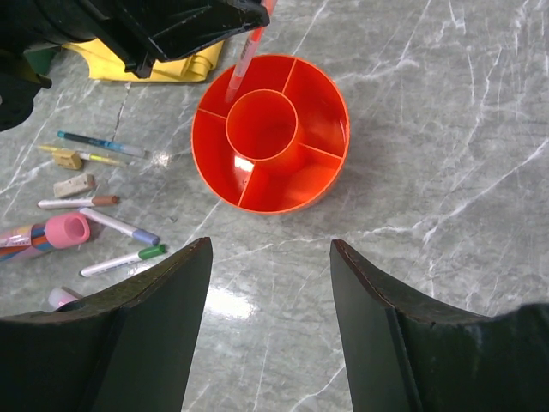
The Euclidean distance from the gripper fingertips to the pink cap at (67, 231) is 37.0 cm.
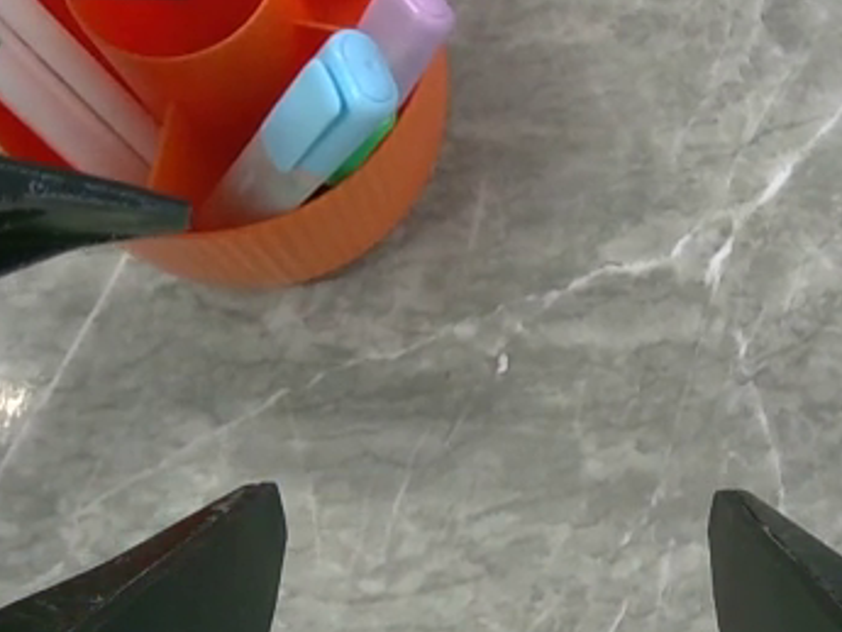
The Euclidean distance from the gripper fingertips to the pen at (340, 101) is 12.7 cm.
